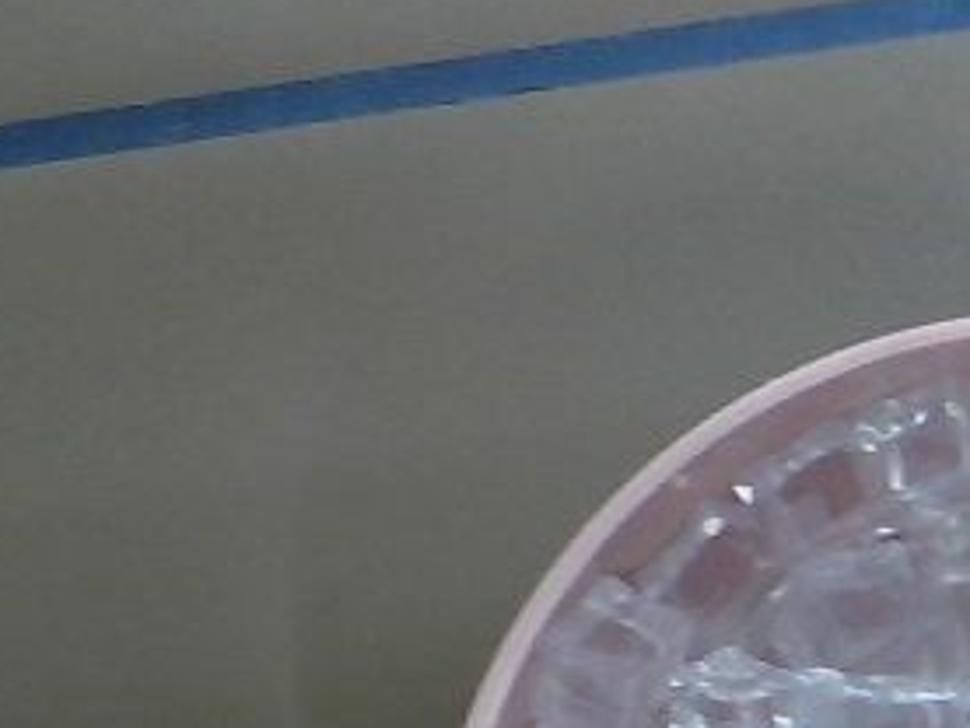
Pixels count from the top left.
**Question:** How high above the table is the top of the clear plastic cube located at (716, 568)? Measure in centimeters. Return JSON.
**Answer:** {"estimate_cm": 4.6}

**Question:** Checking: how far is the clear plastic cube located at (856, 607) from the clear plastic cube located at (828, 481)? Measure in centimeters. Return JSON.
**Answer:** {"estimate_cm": 2.4}

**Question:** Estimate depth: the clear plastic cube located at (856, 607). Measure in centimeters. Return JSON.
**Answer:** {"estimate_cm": 30.2}

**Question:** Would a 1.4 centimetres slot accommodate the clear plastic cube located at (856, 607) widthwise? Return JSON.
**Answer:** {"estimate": false}

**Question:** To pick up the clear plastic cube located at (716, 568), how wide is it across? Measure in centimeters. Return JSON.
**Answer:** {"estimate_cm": 2.2}

